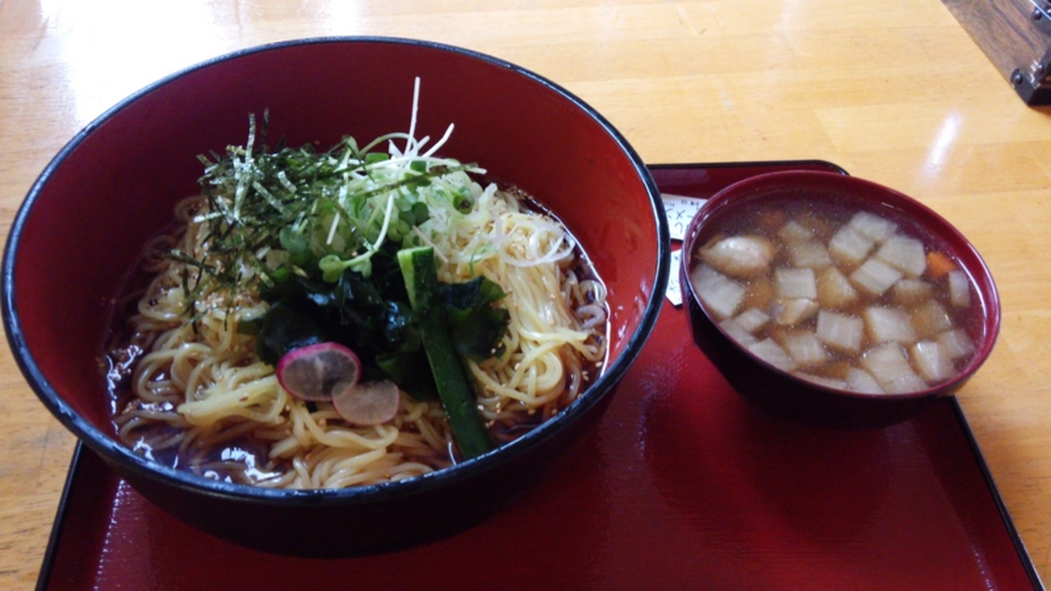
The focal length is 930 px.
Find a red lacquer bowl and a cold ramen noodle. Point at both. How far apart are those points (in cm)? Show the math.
Red lacquer bowl: at (808, 392), depth ≈ 30.6 cm
Cold ramen noodle: at (350, 317), depth ≈ 31.0 cm
Difference in the image plane ≈ 15.4 cm
Depth difference = 31.0 - 30.6 = 0.4 cm
Distance = √(difference in the image plane² + depth difference²) = √(15.4² + 0.4²) = 15.4 cm
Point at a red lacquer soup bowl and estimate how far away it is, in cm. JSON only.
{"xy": [813, 328], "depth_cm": 33.8}
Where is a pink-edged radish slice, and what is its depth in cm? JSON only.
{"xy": [318, 371], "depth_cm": 30.5}
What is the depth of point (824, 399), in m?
0.306
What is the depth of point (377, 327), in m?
0.316
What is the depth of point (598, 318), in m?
0.360
